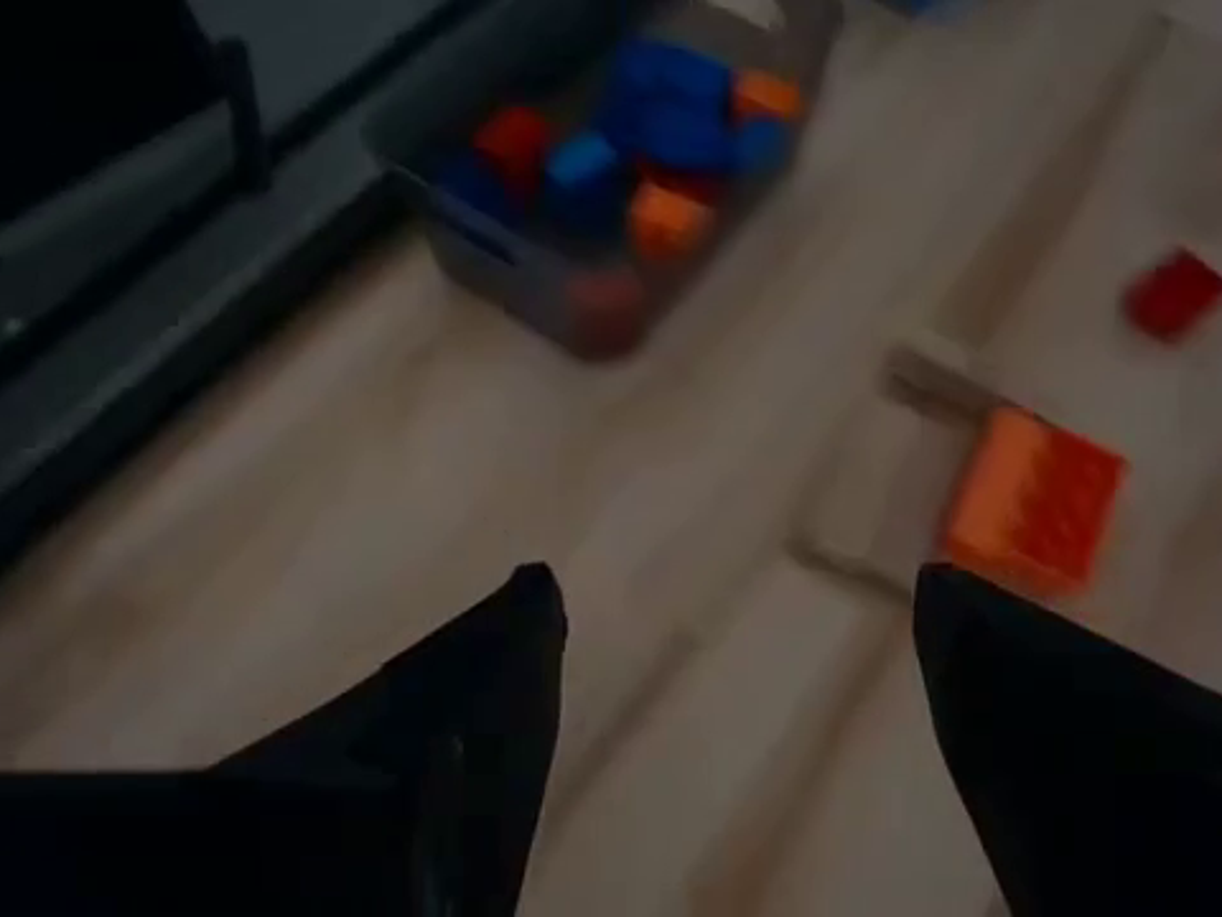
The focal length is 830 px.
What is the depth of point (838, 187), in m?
0.43
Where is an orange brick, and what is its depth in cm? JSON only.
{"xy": [765, 98], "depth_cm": 40.6}
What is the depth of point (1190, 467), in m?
0.36
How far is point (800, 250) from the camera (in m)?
0.41
